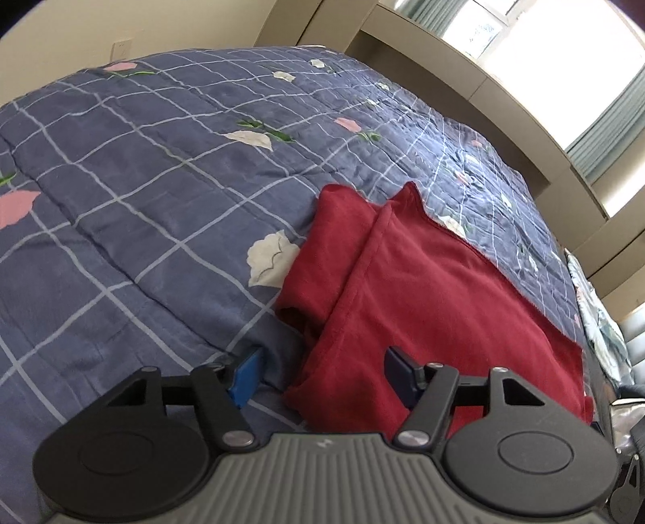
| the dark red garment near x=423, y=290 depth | 0.234 meters |
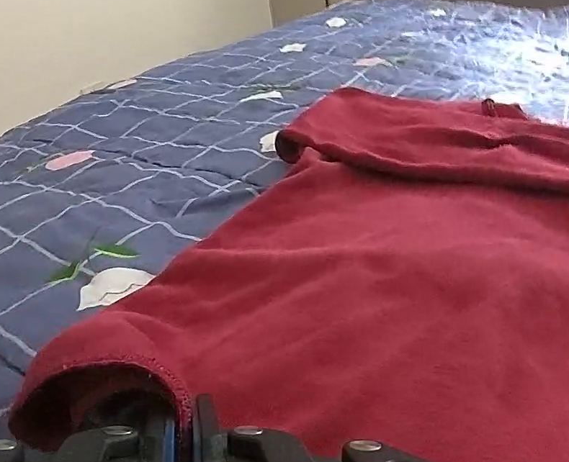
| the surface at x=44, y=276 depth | 0.322 meters |
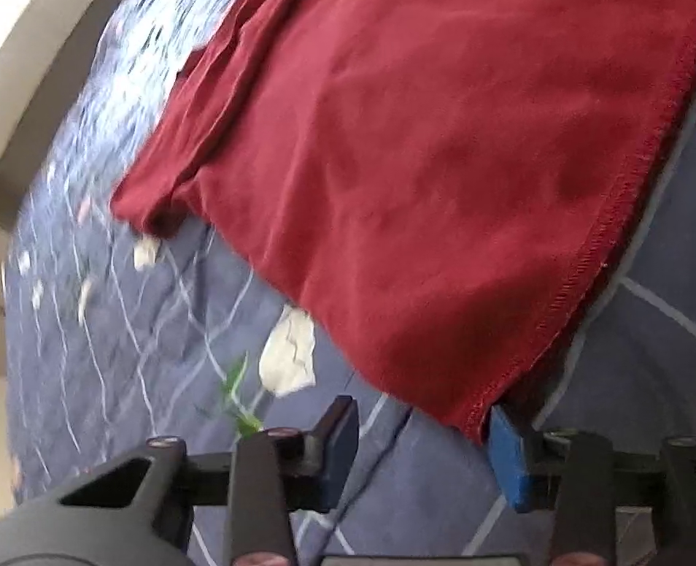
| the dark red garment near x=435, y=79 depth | 0.216 meters |
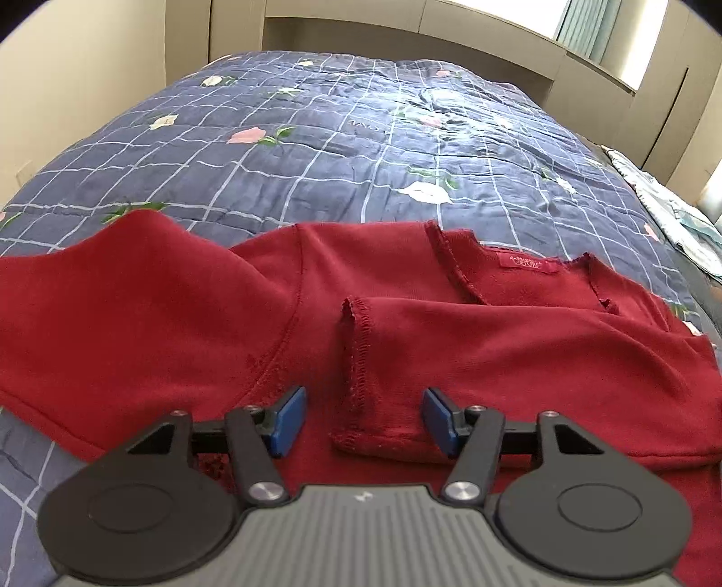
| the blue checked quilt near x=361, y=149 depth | 0.364 meters |
